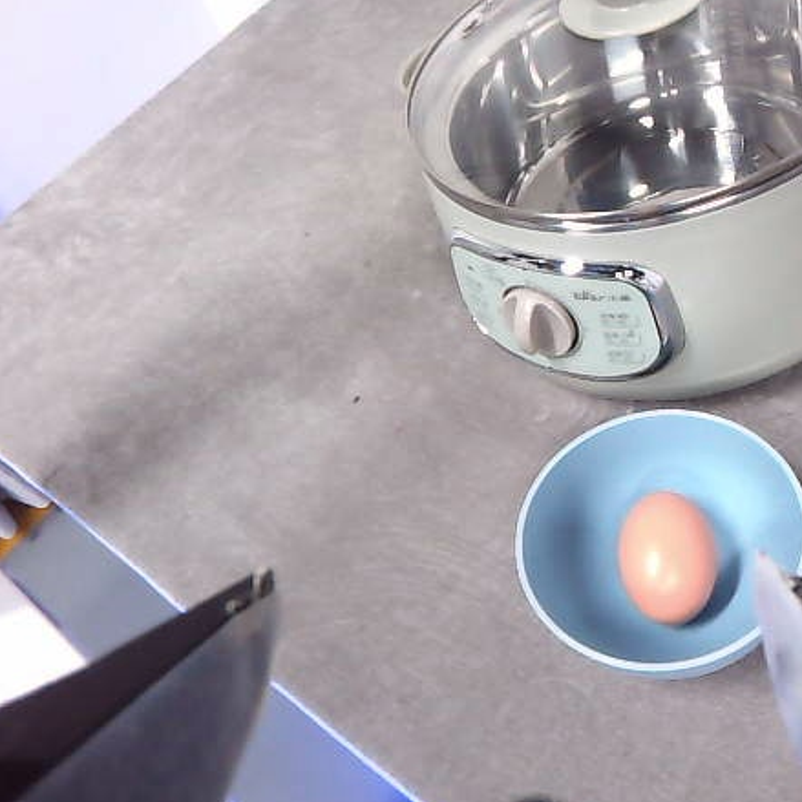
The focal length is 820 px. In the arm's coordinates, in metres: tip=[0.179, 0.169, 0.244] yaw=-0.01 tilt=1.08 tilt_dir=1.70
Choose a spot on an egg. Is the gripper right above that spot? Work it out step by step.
Egg: at (669, 558)
Going straight down, the gripper lands: below the picture
Error right in the picture ≈ 0.018 m
Error up in the picture ≈ 0.116 m
Picture right, in the arm's axes = (cos(yaw), sin(yaw)) = (cos(-0.01), sin(-0.01)) = (1.000, -0.010)
Picture up, in the arm's axes = (-sin(yaw), cos(yaw)) = (0.010, 1.000)
Move = error right × picture right + error up × picture up = 0.018 × (1.000, -0.010) + 0.116 × (0.010, 1.000) = (0.019, 0.116) m
Goal = tip + move = (0.179, 0.169) + (0.019, 0.116) = (0.198, 0.285) m
Distance to move = √(0.019² + 0.116²) = 0.118 m
Lined up (within 0.02 m)? 0.118 ≥ 0.02, so no
